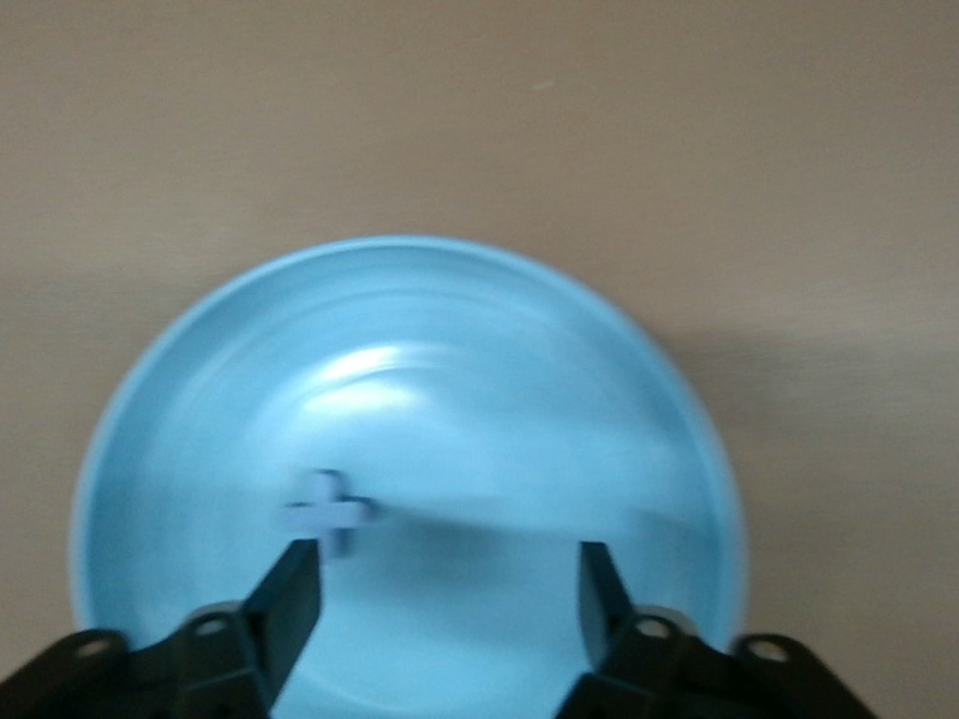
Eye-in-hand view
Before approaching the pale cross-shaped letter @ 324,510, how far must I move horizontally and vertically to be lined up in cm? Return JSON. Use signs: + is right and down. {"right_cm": -4.2, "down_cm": -1.3}
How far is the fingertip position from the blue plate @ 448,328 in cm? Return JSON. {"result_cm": 7.8}
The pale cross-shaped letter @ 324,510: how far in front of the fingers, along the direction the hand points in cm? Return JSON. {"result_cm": 2.5}
